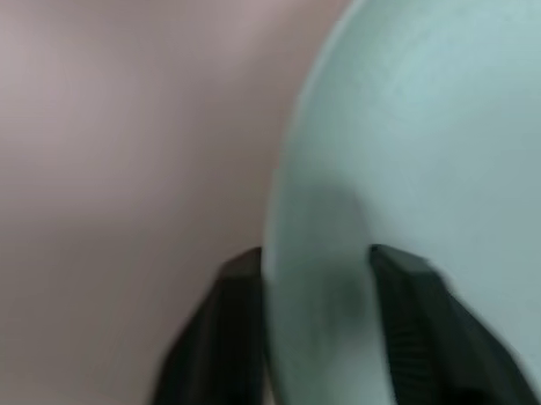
1. Judging by depth only, is pixel (273, 273) nearer to the viewer than pixel (503, 147)?
yes
2. Checking: how far is pixel (289, 7) from my camera right now? No need to be exact. Write numbers in words.
one hundred fifteen millimetres
3. What's the depth to pixel (343, 255)? No need to be exact. Write numbers in words.
ninety-eight millimetres
4. Depth to pixel (450, 111), please. No need to be exact. Write numbers in words.
one hundred eleven millimetres
5. Pixel (118, 206) is how far from the camera? No need to be exact. Write numbers in words.
one hundred two millimetres
6. Please estimate how far pixel (273, 273) lies from pixel (400, 177). No need to be exact. Write numbers in words.
thirty-nine millimetres
